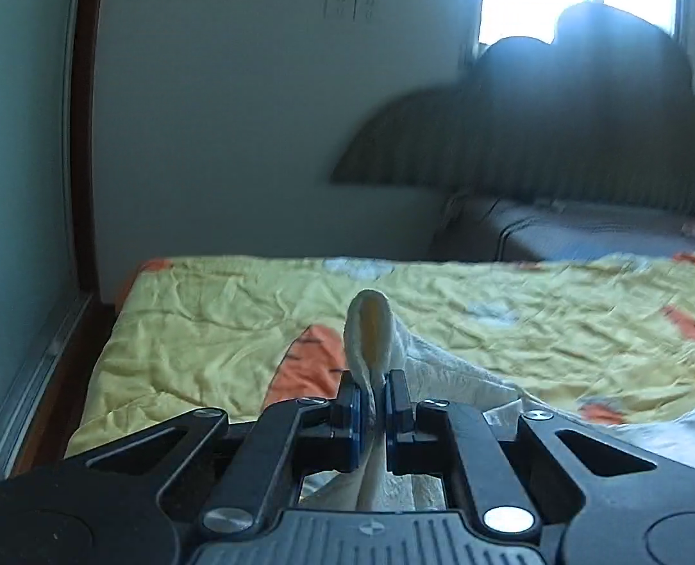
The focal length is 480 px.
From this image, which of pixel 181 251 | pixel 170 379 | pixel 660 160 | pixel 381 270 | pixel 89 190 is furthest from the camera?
pixel 660 160

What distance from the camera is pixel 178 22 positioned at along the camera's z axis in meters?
1.153

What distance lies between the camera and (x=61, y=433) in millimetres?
957

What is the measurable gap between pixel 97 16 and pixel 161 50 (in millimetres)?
231

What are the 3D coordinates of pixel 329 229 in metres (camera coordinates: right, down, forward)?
(-0.055, -0.165, 1.479)

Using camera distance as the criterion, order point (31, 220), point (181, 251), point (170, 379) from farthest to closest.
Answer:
1. point (181, 251)
2. point (31, 220)
3. point (170, 379)

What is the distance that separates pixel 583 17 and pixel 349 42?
2.794 ft

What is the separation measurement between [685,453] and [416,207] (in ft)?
4.075

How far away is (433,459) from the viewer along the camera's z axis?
0.321 ft

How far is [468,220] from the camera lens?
1337mm

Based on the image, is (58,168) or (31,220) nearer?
(31,220)

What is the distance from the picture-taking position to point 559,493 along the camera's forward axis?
0.068 m

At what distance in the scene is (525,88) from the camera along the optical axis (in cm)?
140.5

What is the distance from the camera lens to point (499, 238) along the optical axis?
1206 mm

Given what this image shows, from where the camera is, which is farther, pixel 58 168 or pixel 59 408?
pixel 58 168

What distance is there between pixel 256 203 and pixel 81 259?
1.915ft

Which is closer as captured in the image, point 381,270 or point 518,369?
point 518,369

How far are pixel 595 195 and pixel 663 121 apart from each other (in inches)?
19.28

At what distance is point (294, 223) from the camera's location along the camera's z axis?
145.2 cm

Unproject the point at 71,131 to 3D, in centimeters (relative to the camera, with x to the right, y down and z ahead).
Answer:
(-79.3, -42.1, 115.2)

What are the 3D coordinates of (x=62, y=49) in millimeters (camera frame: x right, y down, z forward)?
(-770, -611, 997)

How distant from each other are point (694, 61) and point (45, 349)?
266.8 cm

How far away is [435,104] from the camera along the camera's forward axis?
1375mm
